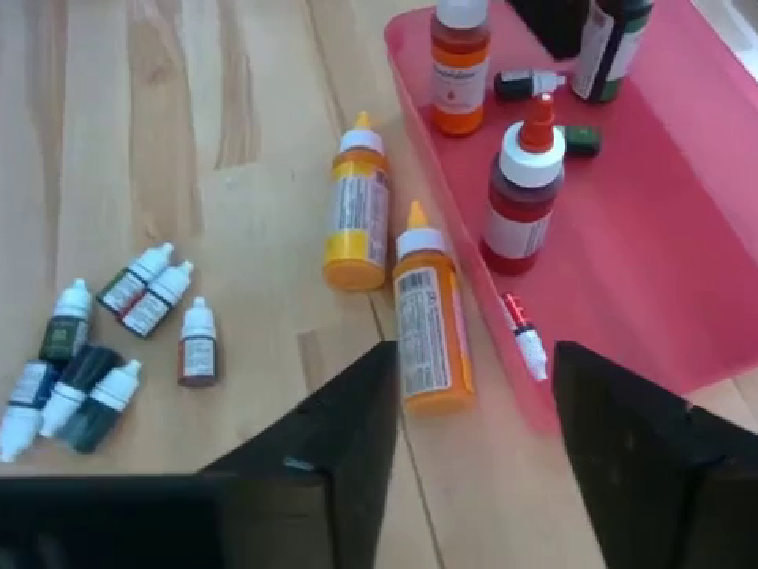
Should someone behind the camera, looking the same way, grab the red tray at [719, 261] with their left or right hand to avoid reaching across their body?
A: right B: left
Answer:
A: right
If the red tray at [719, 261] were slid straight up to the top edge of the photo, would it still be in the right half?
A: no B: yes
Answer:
B: yes
